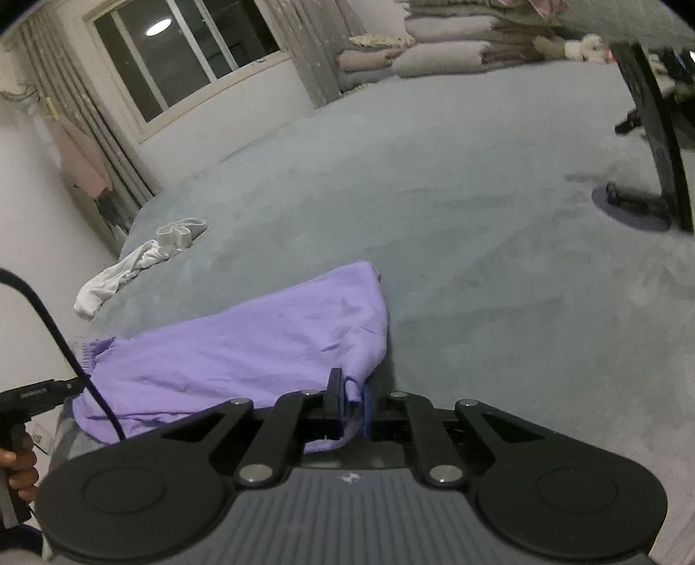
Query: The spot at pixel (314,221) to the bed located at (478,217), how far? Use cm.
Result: 20.3
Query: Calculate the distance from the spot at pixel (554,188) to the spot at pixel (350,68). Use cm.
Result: 247.3
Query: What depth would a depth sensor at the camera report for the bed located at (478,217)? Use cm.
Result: 26.8
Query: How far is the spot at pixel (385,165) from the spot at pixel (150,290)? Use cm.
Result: 41.7
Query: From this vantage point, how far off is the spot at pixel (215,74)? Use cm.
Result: 205.3
